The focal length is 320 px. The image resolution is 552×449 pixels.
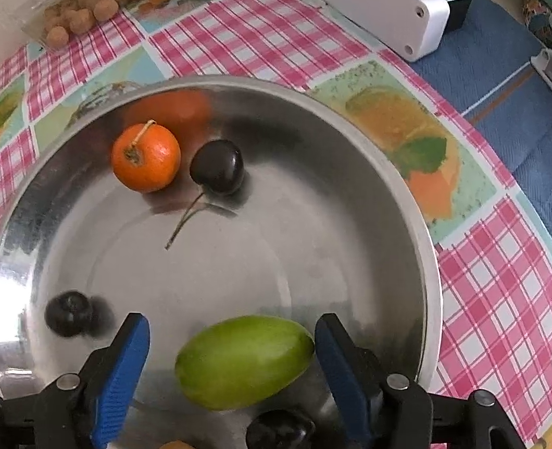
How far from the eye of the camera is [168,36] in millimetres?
212

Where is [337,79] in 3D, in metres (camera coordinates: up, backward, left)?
(0.091, -0.185, -0.041)

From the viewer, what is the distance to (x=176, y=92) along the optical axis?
0.154m

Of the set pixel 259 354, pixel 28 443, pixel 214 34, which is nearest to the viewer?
pixel 28 443

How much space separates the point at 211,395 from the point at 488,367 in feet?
0.439

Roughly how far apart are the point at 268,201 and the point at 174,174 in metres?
0.051

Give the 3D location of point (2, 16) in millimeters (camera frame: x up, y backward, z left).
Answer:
(270, -221, 323)

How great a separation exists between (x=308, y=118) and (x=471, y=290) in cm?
11.6

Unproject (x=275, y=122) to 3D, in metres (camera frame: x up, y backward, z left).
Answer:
(0.051, -0.153, -0.001)

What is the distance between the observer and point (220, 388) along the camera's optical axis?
104 millimetres

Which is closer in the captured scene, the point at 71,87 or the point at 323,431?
the point at 323,431

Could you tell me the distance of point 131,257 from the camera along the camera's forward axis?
0.160 meters

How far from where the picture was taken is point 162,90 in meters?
0.154

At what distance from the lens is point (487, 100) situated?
0.567 feet

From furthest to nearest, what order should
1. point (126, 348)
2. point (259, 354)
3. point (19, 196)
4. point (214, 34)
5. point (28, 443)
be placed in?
point (214, 34) → point (19, 196) → point (259, 354) → point (126, 348) → point (28, 443)

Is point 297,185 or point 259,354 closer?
point 259,354

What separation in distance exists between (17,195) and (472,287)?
0.256 meters

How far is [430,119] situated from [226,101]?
12.0cm

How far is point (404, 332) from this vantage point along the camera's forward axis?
0.115 metres

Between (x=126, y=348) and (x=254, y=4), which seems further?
(x=254, y=4)

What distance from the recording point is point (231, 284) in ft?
0.495

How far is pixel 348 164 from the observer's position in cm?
13.8

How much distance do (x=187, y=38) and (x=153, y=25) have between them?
0.045 m
